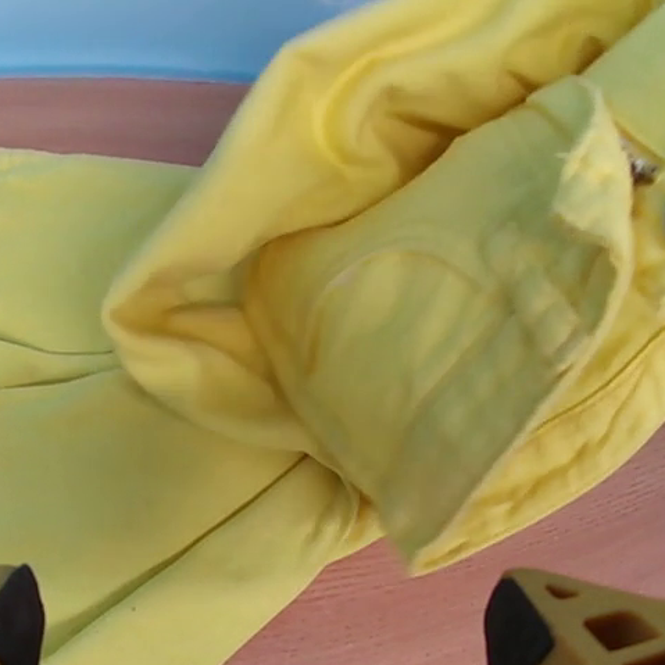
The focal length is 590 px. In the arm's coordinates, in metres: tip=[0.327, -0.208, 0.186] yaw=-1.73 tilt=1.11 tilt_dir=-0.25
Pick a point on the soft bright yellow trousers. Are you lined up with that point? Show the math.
Soft bright yellow trousers: pixel (193, 440)
Spot straight below the gripper: (209, 654)
Error right in the image ≈ -0.011 m
Error up in the image ≈ 0.109 m
Image right, in the arm's axes = (cos(yaw), sin(yaw)) = (cos(-1.73), sin(-1.73)) = (-0.159, -0.987)
Image up, in the arm's axes = (-sin(yaw), cos(yaw)) = (0.987, -0.159)
Move = error right × image right + error up × image up = -0.011 × (-0.159, -0.987) + 0.109 × (0.987, -0.159) = (0.109, -0.006) m
New position = tip + move = (0.327, -0.208) + (0.109, -0.006) = (0.436, -0.214) m
Distance to move = √(0.109² + (-0.006)²) = 0.109 m
Lined up (within 0.02 m)? 0.109 ≥ 0.02, so no
